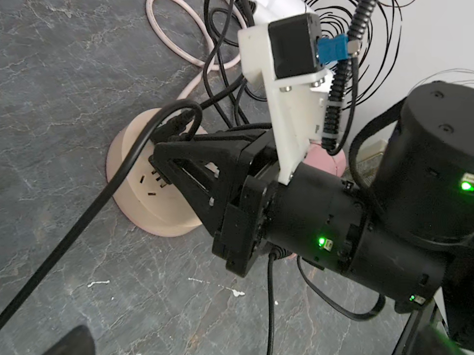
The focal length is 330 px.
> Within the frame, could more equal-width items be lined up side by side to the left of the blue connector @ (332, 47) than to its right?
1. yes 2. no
1.
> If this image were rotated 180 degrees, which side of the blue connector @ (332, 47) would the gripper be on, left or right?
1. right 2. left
1.
